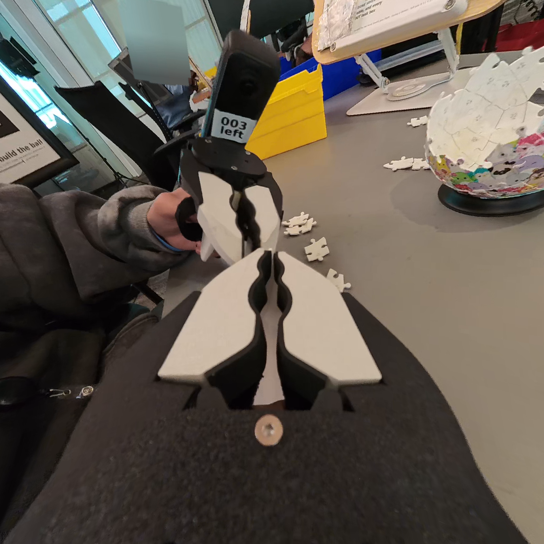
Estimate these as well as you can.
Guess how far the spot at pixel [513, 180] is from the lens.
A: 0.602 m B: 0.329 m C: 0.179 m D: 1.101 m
C
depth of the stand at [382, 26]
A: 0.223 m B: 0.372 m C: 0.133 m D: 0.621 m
B
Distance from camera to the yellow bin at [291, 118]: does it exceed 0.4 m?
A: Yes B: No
A
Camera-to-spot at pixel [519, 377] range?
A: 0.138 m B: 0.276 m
A
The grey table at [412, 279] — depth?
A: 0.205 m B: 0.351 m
A
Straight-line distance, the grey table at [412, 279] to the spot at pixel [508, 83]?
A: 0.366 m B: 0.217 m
B
